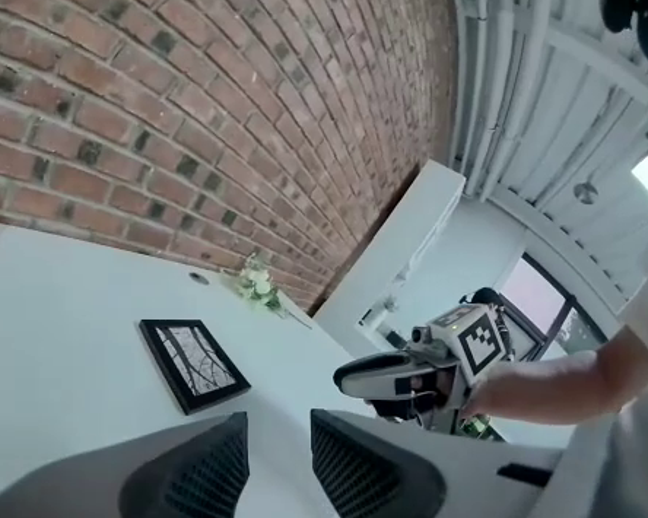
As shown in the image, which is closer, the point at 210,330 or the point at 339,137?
the point at 210,330

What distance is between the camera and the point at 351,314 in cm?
134.9

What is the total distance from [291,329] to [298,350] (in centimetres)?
11.3

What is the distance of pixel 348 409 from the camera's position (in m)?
0.431

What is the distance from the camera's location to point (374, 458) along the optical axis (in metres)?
0.059

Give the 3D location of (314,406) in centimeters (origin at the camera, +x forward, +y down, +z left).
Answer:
(35.9, 27.6, 0.8)

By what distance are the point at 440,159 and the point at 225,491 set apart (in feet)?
7.917

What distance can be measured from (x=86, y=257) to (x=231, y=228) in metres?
0.386

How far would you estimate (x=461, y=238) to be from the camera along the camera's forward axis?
2.445 meters

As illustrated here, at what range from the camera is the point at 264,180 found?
61.6 cm

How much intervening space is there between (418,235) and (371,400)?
126.0 centimetres

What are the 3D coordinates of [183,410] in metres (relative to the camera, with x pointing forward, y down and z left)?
(0.175, 0.168, 0.153)

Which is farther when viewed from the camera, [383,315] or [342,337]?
[383,315]

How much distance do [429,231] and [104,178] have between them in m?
1.472

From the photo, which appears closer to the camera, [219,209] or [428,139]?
[219,209]

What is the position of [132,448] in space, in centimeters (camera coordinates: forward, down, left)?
(4.0, 6.6, 6.5)

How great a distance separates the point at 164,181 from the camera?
1.272 feet

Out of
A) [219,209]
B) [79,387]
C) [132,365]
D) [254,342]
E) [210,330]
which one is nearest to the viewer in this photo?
[79,387]

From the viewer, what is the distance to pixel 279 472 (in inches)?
7.27

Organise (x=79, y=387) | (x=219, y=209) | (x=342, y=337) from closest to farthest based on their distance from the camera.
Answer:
1. (x=79, y=387)
2. (x=219, y=209)
3. (x=342, y=337)

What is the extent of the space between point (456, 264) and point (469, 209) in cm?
69.1

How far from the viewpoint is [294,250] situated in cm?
93.3

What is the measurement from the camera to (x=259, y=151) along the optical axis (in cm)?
54.9
